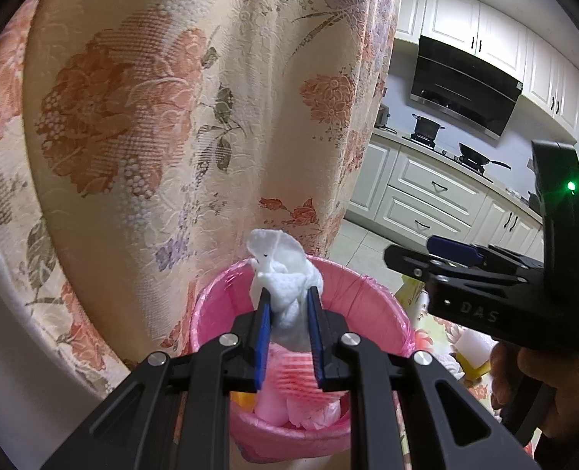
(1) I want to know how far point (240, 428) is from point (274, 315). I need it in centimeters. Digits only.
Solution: 12.3
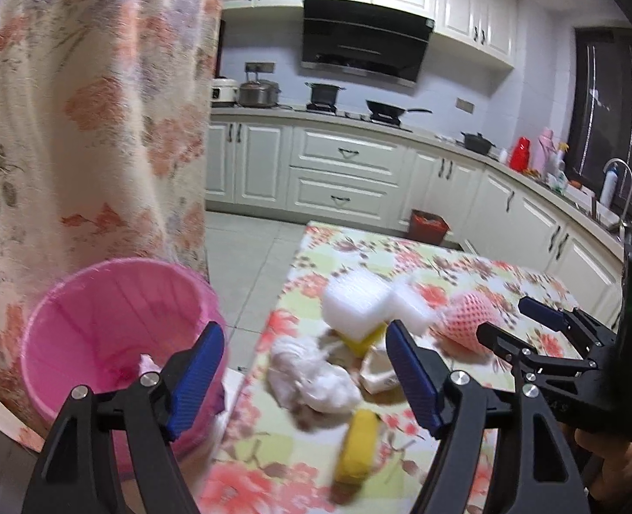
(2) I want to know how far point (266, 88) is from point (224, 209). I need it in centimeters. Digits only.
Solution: 94.2
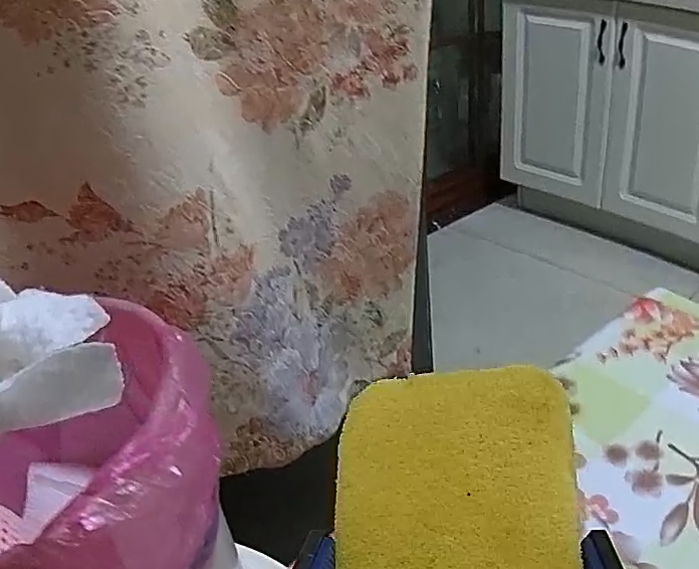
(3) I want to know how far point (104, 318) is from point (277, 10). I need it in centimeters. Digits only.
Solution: 36.0
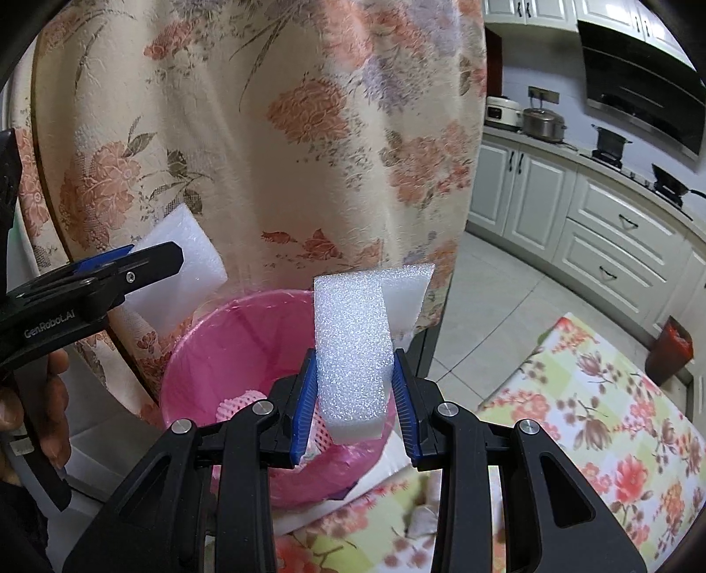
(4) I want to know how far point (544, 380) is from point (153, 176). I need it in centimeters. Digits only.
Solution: 50.2
